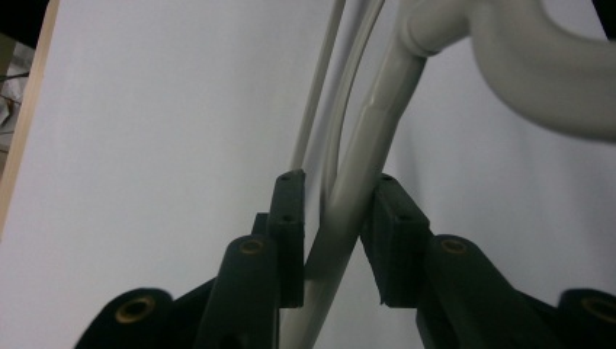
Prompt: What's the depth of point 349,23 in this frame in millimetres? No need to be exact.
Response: 204

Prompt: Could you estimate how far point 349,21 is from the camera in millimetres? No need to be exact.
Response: 205

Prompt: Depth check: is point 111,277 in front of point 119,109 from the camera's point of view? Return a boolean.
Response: true

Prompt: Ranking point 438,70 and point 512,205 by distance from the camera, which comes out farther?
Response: point 438,70

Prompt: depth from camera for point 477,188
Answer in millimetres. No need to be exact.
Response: 148

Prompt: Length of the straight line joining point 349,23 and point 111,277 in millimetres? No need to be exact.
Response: 254

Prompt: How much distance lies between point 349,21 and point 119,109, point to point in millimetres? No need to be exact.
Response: 225

